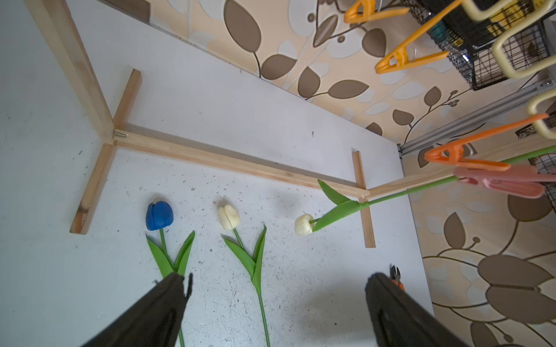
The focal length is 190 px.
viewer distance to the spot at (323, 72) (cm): 53.8
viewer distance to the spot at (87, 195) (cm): 27.0
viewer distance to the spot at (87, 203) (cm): 26.7
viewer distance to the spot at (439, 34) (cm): 27.8
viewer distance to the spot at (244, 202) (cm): 40.2
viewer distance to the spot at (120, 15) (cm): 39.8
